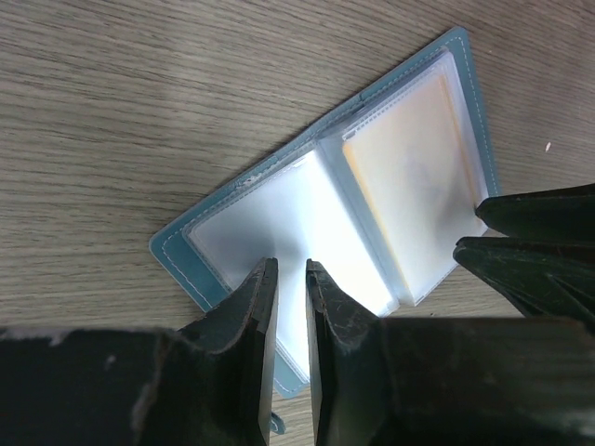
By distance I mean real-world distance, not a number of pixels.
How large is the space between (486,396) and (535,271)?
132 millimetres

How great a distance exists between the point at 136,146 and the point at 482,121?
16.0cm

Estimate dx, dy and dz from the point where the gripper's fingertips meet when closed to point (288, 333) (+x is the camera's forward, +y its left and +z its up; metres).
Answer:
(0.012, 0.001, -0.030)

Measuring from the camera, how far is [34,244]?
117 millimetres

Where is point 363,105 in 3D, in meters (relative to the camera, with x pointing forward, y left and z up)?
(0.145, -0.026, 0.048)

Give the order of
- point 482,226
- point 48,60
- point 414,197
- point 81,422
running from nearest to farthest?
1. point 81,422
2. point 48,60
3. point 414,197
4. point 482,226

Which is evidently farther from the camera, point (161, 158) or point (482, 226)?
point (482, 226)

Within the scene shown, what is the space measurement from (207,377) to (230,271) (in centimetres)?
10.0

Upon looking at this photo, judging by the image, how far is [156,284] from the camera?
13.8cm

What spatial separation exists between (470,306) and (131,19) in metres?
0.229

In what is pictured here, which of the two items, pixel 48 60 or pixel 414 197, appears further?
pixel 414 197

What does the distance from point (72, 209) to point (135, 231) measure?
21mm

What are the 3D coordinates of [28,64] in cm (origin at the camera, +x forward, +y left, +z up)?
(10.3, 7.7, 4.6)

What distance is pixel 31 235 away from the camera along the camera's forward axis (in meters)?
0.116

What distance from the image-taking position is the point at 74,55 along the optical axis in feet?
0.349

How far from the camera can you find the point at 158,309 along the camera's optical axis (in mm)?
142

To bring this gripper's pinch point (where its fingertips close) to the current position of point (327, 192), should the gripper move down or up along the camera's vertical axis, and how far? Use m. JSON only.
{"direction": "up", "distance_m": 0.031}

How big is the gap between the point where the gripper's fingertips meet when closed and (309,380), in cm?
6.3

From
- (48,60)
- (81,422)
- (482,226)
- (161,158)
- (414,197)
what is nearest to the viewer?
(81,422)

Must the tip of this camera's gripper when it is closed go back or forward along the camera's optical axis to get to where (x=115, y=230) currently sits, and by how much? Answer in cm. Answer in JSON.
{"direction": "back", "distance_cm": 2.3}

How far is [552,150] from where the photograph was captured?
8.43 inches

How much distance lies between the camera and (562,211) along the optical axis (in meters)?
0.150

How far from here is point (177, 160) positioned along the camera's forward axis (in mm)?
128

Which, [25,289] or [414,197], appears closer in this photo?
[25,289]

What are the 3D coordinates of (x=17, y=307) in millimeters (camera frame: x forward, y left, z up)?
(120, 94, -27)

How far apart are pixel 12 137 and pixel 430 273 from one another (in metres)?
0.175

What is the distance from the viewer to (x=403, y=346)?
33 mm
